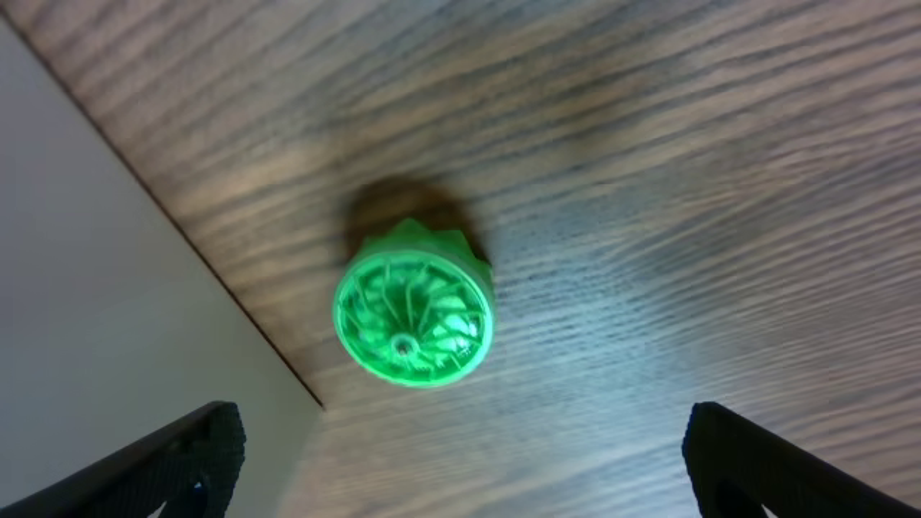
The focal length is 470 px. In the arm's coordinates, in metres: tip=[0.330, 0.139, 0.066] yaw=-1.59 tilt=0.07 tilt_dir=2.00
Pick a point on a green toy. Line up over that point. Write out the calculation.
Green toy: at (413, 302)
Where the gripper would land: (466, 301)
Gap right in the picture ≈ -0.016 m
Gap up in the picture ≈ -0.001 m
Picture right, in the arm's axes = (cos(yaw), sin(yaw)) = (cos(-1.59), sin(-1.59)) = (-0.019, -1.000)
Picture up, in the arm's axes = (-sin(yaw), cos(yaw)) = (1.000, -0.019)
Move = gap right × picture right + gap up × picture up = -0.016 × (-0.019, -1.000) + (-0.001) × (1.000, -0.019) = (-0.001, 0.016) m
New position = tip + move = (0.330, 0.139) + (-0.001, 0.016) = (0.329, 0.155) m
Length of the move = √((-0.001)² + 0.016²) = 0.016 m
Lined up already (within 0.02 m)? 0.016 < 0.02, so yes
